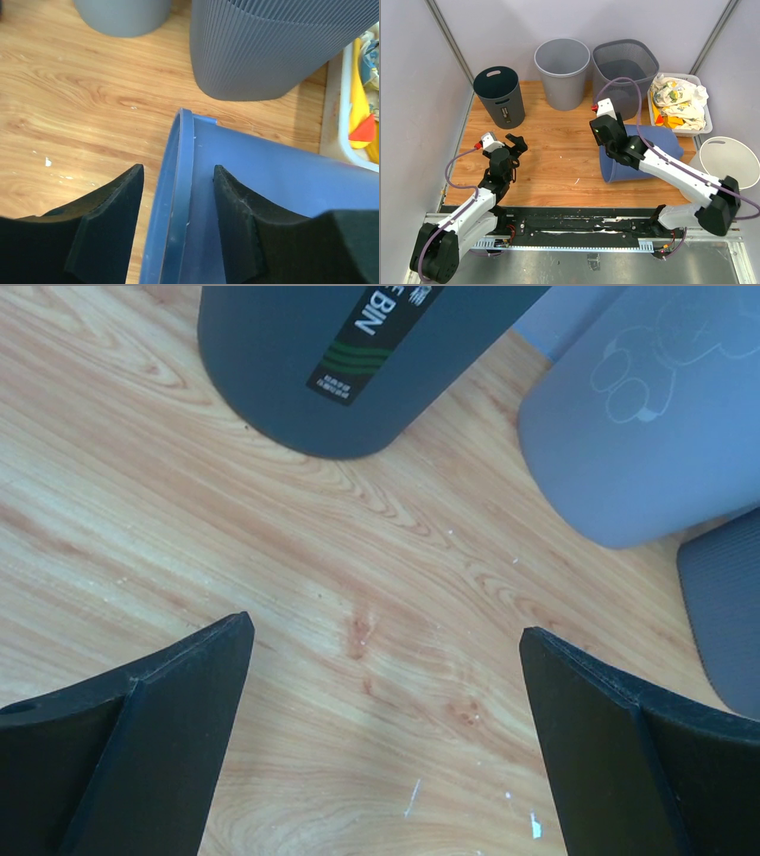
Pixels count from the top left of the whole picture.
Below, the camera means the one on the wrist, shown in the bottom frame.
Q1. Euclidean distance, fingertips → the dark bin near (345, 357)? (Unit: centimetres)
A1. approximately 15.1 cm

